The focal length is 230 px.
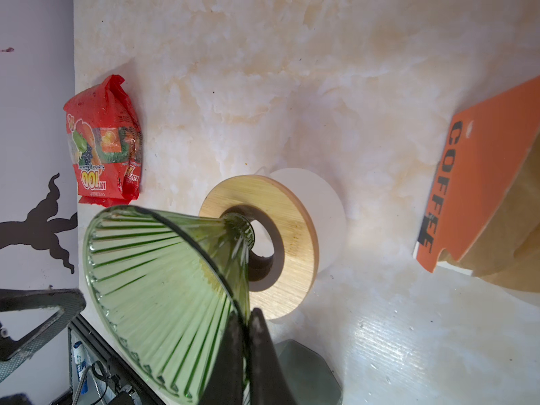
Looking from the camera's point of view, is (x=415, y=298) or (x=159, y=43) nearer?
(x=415, y=298)

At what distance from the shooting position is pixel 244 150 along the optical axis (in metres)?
0.267

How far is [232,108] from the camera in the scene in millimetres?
265

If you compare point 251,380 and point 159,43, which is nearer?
point 251,380

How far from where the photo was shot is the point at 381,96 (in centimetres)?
20.2

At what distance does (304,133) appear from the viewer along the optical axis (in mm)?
234

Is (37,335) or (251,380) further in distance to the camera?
(37,335)

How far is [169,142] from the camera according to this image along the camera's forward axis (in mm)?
316

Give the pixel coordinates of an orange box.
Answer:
(478, 176)

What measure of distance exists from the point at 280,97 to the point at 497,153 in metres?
0.178

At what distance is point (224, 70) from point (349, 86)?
145 mm

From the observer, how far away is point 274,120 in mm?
246

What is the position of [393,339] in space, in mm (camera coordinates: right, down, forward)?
(112, 118, 230)

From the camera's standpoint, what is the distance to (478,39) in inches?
6.83

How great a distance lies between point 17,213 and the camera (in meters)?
0.429

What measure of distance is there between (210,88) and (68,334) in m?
0.736

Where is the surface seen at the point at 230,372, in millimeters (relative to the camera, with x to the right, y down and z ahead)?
(-11, 44, 64)

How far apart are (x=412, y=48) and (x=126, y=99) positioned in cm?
36.9
